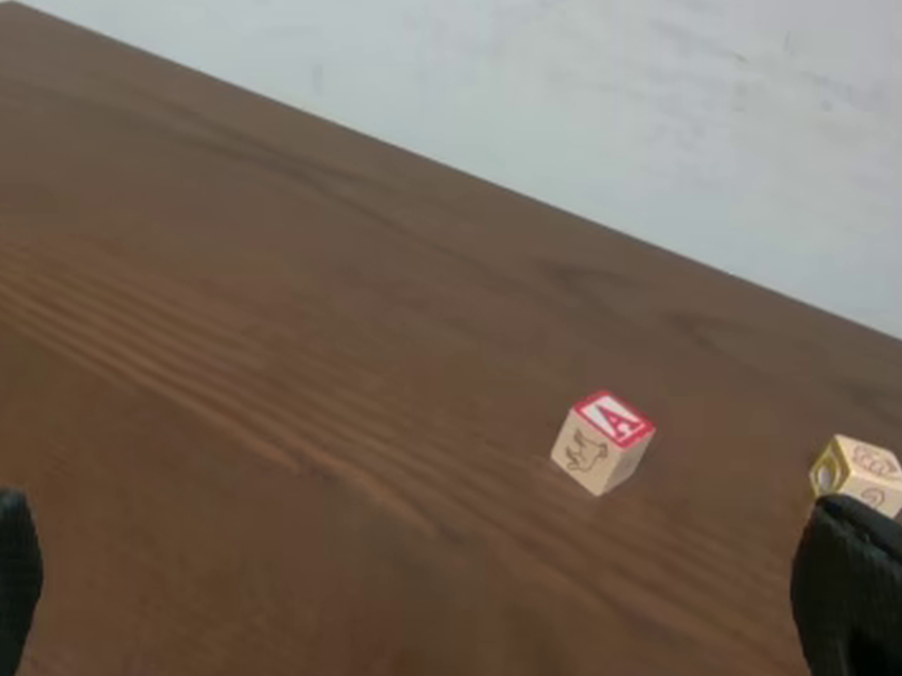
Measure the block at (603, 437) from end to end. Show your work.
Real span ≈ 4.1 cm
Edge pixels: (576, 479), (627, 403)
Span in the image = √((627 - 576)² + (479 - 403)²) = 92 px
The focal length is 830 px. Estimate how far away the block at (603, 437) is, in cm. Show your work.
Depth = focal length × real span / span in the image = 830 × 4.1 / 92 = 37.0 cm
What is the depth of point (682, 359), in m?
0.489
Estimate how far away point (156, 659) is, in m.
0.256
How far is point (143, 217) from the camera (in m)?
0.474
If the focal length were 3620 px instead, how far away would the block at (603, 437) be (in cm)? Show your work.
Depth = focal length × real span / span in the image = 3620 × 4.1 / 92 = 161.3 cm
